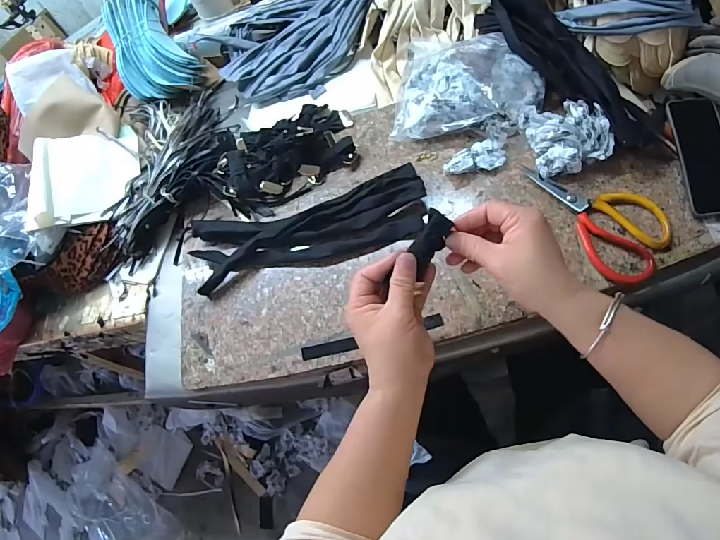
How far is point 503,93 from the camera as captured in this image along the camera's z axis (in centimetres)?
52.7

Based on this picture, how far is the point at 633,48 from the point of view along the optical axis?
42.0 cm

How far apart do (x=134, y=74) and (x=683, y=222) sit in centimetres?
90.7

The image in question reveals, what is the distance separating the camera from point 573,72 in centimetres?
46.4

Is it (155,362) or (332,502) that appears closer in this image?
(332,502)

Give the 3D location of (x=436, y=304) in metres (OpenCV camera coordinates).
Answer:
(0.081, 0.037, 0.456)

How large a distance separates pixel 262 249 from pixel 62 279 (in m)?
0.398

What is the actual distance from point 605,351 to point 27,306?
2.859 feet

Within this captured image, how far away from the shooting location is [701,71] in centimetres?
37.0

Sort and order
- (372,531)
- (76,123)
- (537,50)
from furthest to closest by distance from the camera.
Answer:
(76,123), (537,50), (372,531)

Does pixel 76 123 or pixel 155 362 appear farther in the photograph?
pixel 76 123

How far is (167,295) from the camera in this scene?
57.3 cm

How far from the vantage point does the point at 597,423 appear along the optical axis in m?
0.462

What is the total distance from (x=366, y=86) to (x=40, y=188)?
555 mm

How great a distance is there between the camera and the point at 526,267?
0.324 m

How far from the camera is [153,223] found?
595 millimetres

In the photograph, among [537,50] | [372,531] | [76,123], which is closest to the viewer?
[372,531]

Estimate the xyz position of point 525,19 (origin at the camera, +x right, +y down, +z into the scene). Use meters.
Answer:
(0.225, -0.339, 0.491)

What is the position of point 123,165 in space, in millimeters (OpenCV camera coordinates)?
(-407, -165, 647)

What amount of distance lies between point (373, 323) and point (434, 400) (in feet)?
1.061

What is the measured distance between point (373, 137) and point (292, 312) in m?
0.255

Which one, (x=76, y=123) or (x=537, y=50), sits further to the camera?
(x=76, y=123)

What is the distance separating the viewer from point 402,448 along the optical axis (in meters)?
0.356
